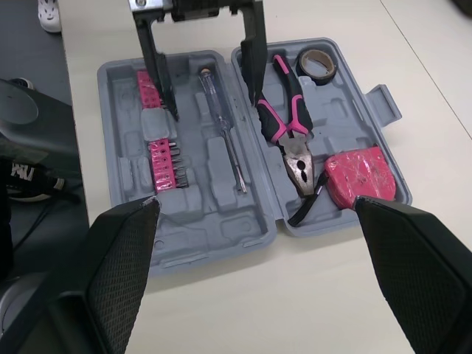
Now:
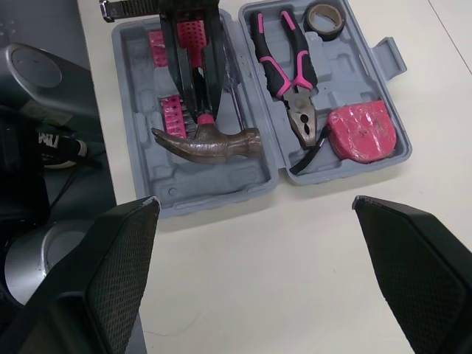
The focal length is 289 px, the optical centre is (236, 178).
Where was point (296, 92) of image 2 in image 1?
[292, 137]
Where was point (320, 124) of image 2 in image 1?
[317, 171]
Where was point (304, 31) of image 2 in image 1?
[298, 75]
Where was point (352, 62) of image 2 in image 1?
[345, 107]
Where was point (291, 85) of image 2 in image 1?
[286, 129]
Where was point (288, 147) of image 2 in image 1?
[285, 196]
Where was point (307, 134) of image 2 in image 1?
[305, 182]
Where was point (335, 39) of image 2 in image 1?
[327, 84]
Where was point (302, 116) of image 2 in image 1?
[299, 162]
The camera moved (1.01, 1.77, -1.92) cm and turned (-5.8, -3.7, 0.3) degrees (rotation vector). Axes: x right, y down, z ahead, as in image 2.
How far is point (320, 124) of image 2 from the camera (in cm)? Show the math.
Match in image 1: (317, 171)
Lens distortion: small
Without the rotation = (317, 171) rotated by (5.8, 3.7, -0.3) degrees = (338, 141)
Parallax in x = 338 - 320 = 18 px
Pixels from centre = 338 - 236 = 102 px
Depth = (focal length * move right - pixels from centre * move ahead) / parallax = (289 * 1.01 - 102 * (-1.92)) / 18 = (291.89 - (-195.84)) / 18 = 487.73 / 18 = 27.1 cm
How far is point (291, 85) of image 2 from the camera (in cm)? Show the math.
Match in image 1: (286, 129)
Lens distortion: small
Without the rotation = (286, 129) rotated by (5.8, 3.7, -0.3) degrees = (307, 97)
Parallax in x = 307 - 291 = 16 px
Pixels from centre = 307 - 236 = 71 px
Depth = (focal length * move right - pixels from centre * move ahead) / parallax = (289 * 1.01 - 71 * (-1.92)) / 16 = (291.89 - (-136.32)) / 16 = 428.21 / 16 = 26.8 cm
